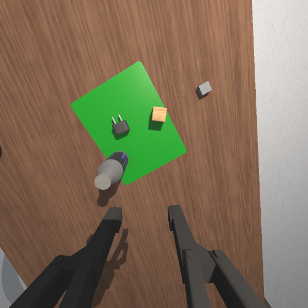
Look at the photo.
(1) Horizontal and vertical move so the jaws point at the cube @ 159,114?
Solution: Go 0.9 inches right and 4.1 inches up.
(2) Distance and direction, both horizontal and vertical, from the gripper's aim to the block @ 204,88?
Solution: Shift 5.5 inches right and 6.6 inches up.
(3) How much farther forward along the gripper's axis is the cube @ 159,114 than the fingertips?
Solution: Approx. 9.5 inches.
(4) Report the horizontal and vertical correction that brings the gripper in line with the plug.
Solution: Needs 3.0 inches left and 2.8 inches up to point at the plug.
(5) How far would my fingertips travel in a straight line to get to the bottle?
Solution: I'd put it at 6.5 inches.
